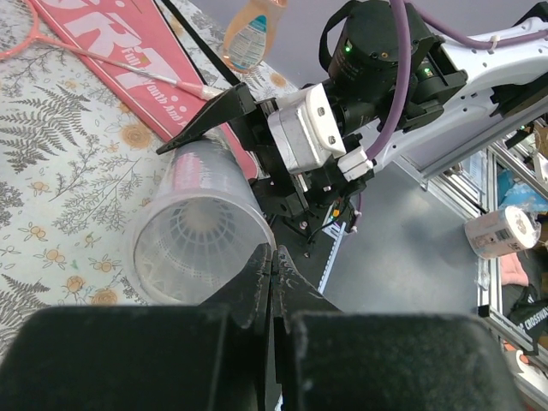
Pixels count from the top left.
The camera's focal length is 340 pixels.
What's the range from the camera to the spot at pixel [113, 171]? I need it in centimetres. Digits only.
47.5
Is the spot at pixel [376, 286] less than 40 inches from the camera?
yep
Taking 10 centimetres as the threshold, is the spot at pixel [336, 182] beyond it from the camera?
yep
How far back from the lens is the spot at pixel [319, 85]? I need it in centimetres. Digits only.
22.1
